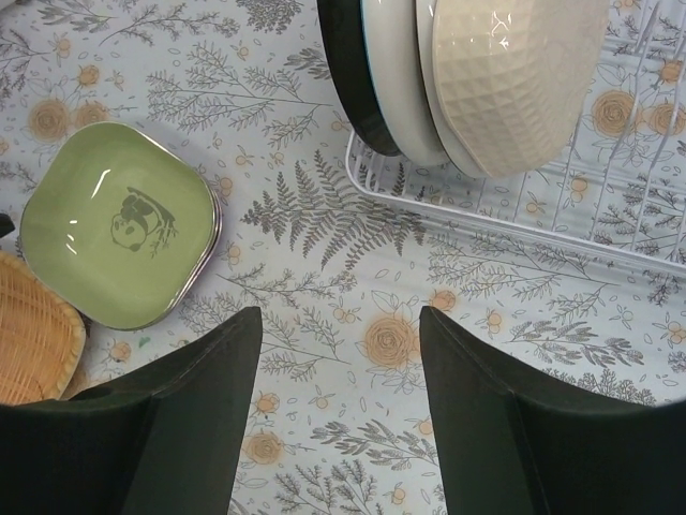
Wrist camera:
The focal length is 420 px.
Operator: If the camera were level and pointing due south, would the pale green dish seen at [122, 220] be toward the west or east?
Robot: east
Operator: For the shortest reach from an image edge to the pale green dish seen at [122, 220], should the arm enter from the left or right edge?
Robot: left
